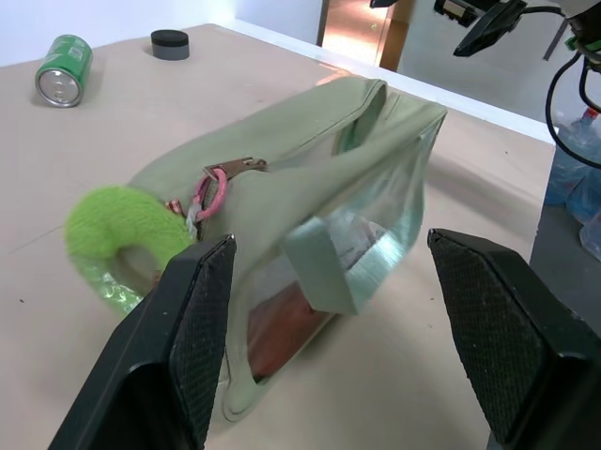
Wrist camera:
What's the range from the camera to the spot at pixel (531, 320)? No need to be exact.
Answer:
61mm.
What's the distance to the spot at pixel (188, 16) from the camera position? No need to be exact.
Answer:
794mm.
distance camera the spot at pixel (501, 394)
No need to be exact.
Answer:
69mm.
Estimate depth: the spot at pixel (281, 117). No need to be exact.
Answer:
237mm.
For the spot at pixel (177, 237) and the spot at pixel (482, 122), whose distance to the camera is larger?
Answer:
The spot at pixel (482, 122).
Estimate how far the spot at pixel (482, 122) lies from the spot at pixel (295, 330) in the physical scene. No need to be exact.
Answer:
578mm.
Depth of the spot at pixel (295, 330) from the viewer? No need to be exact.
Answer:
235mm.
